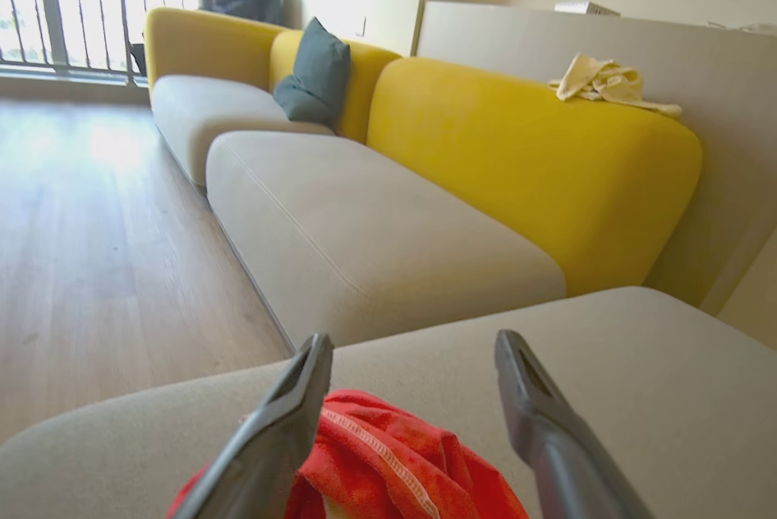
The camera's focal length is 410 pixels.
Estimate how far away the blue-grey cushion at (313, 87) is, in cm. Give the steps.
Real span ≈ 32.2 cm
Edge pixels: (297, 121), (339, 39)
Span in pixels = √((339 − 297)² + (121 − 39)²) = 92 px
Depth = focal length × real span / span in pixels = 410 × 32.2 / 92 = 143.5 cm
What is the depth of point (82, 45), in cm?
249.8
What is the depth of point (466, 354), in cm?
50.3
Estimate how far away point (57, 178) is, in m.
1.526
